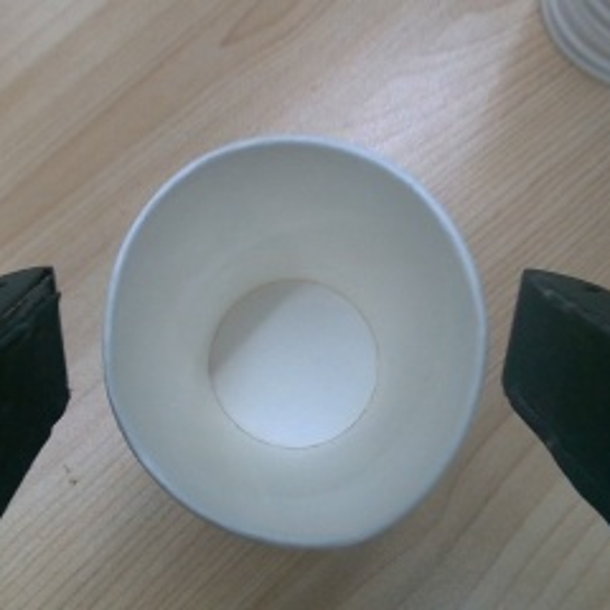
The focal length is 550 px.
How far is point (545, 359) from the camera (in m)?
0.090
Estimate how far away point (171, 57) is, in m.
0.202
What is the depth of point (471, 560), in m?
0.162
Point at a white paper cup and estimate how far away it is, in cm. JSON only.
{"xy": [293, 349], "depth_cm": 17.8}
